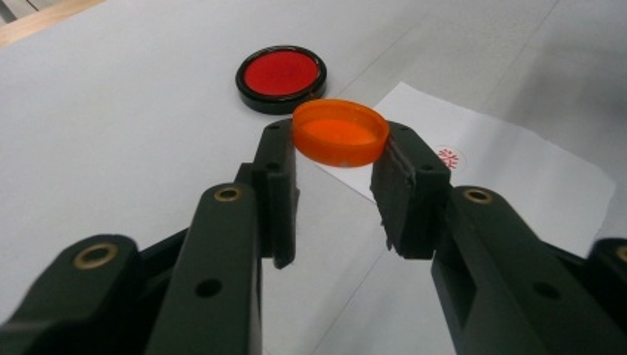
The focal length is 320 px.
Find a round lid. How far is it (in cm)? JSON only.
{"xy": [281, 73], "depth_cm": 24.3}
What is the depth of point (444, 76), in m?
0.251
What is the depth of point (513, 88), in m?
0.240
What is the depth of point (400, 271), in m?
0.162
